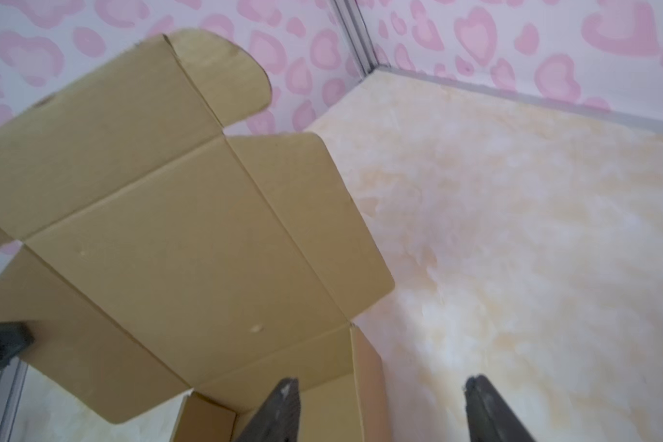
I need the image direction: is the box at (197, 269) up or down from the rounded ear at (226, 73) in this shot?
(1) up (2) down
2
right or left: to end up in the horizontal centre of the frame, which way does the rounded ear move?
(1) left (2) right
2
Is the rounded ear too wide relative to a 13 mm gripper opening?
(1) Yes (2) No
1
